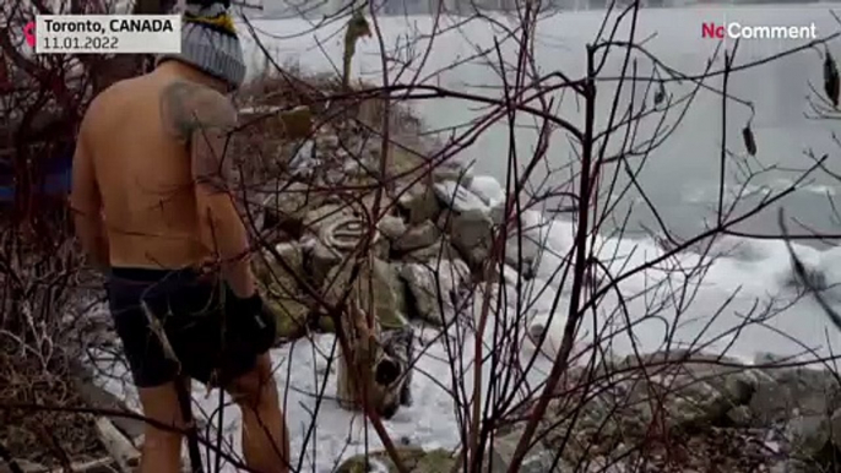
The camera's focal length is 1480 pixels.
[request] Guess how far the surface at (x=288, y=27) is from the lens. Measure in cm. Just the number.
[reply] 521.5
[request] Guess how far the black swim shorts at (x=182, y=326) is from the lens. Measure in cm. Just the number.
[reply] 403.3
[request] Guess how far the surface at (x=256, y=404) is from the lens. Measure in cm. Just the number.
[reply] 414.8
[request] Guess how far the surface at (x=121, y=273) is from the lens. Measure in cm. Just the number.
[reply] 408.3
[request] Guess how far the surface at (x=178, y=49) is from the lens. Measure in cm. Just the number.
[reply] 395.7
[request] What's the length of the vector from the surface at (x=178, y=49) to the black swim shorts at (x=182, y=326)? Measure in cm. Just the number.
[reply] 75.2
